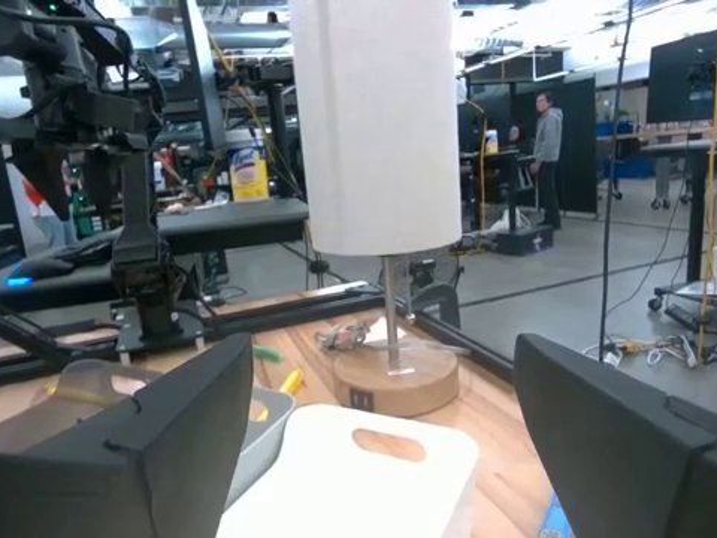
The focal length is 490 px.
Find the depth of point (663, 206).
Roughly 5.449 meters.
Between point (365, 313) and point (551, 290), what's closest to the camera?
Point (365, 313).
Could you check if point (124, 142) is closer to the camera than 1.2 meters? (yes/no)
Yes.
Where along the depth axis is point (229, 378), counting from the camera?
Roughly 0.085 meters.
Looking at this photo, what's the depth of point (472, 56)?
Roughly 5.115 meters.
What's the camera depth reading for point (456, 144)?
Roughly 0.445 meters.
